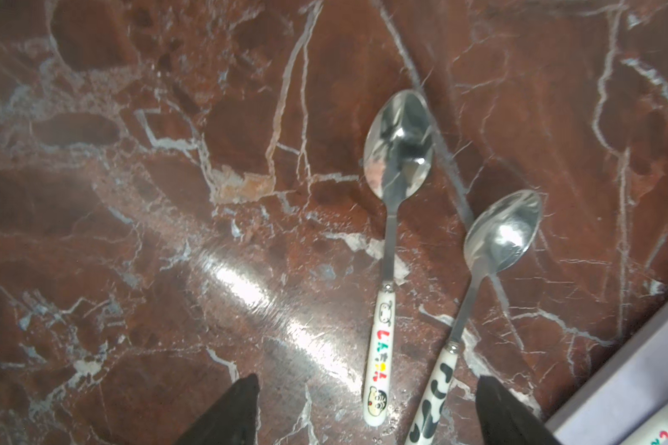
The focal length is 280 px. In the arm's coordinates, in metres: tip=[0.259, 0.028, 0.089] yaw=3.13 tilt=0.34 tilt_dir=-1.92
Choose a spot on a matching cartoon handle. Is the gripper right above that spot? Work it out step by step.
Matching cartoon handle: at (379, 360)
Where the gripper would land: (350, 301)
Error right in the picture ≈ 0.016 m
Error up in the picture ≈ -0.031 m
Picture right, in the arm's axes = (cos(yaw), sin(yaw)) = (cos(3.13), sin(3.13)) = (-1.000, 0.012)
Picture up, in the arm's axes = (-sin(yaw), cos(yaw)) = (-0.012, -1.000)
Move = error right · picture right + error up · picture up = 0.016 · (-1.000, 0.012) + (-0.031) · (-0.012, -1.000) = (-0.016, 0.031) m
Target = tip + move = (0.259, 0.028) + (-0.016, 0.031) = (0.243, 0.059) m
Length of the move = √((-0.016)² + 0.031²) = 0.035 m
Lined up (within 0.02 m)? 0.035 ≥ 0.02, so no
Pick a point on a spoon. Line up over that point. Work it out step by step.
Spoon: at (398, 147)
Where the gripper would land: (350, 301)
Error right in the picture ≈ 0.022 m
Error up in the picture ≈ 0.081 m
Picture right, in the arm's axes = (cos(yaw), sin(yaw)) = (cos(3.13), sin(3.13)) = (-1.000, 0.012)
Picture up, in the arm's axes = (-sin(yaw), cos(yaw)) = (-0.012, -1.000)
Move = error right · picture right + error up · picture up = 0.022 · (-1.000, 0.012) + 0.081 · (-0.012, -1.000) = (-0.023, -0.081) m
Target = tip + move = (0.259, 0.028) + (-0.023, -0.081) = (0.236, -0.053) m
Length of the move = √((-0.023)² + (-0.081)²) = 0.084 m
Lined up already (within 0.02 m)? 0.084 ≥ 0.02, so no
